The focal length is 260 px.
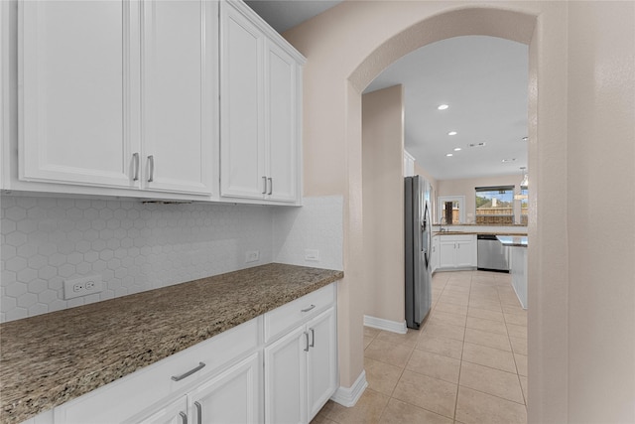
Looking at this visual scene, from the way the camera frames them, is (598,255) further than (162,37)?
No

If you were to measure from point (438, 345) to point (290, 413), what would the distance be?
1.88m

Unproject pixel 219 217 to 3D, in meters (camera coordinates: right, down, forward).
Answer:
(-0.66, 0.04, 1.79)

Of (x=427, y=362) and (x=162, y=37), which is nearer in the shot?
(x=162, y=37)

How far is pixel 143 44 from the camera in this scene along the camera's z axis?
1086 millimetres

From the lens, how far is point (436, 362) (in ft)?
7.55

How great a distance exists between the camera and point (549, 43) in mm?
1257

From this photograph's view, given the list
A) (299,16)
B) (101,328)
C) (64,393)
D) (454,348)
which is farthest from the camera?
(454,348)

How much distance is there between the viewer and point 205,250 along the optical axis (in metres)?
1.69

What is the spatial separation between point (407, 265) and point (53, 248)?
2912 millimetres

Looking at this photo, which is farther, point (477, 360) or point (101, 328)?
point (477, 360)

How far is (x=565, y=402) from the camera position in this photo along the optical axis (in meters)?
1.21

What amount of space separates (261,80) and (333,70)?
564 millimetres

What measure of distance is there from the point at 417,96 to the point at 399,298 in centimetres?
244

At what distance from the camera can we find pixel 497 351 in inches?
98.6

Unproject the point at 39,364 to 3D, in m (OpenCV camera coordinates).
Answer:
(-0.73, 0.40, 0.69)

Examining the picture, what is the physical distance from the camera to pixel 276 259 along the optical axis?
7.06ft

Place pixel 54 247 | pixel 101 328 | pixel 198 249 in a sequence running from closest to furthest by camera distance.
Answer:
pixel 101 328 → pixel 54 247 → pixel 198 249

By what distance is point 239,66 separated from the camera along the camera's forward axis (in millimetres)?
1515

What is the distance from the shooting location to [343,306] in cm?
182

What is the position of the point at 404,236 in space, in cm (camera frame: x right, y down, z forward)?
(99, 28, 300)

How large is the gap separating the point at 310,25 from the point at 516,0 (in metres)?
1.33

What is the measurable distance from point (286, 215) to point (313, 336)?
0.93 m
